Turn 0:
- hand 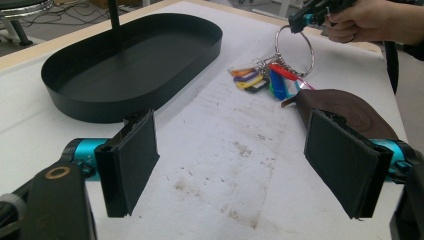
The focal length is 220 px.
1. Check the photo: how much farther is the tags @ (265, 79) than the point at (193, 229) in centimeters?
15.9 centimetres more distance.
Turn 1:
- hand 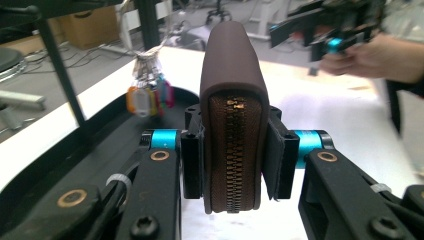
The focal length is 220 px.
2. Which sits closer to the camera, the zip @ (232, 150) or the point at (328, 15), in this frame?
The zip @ (232, 150) is in front.
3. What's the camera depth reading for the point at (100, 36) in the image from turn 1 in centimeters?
Depth: 221.4 centimetres.
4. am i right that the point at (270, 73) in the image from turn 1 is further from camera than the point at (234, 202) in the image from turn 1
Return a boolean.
True
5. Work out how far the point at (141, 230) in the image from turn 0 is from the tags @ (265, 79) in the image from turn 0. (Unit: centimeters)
25.4 centimetres
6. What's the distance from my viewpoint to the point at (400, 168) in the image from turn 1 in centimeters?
Looks like 29.0 centimetres.
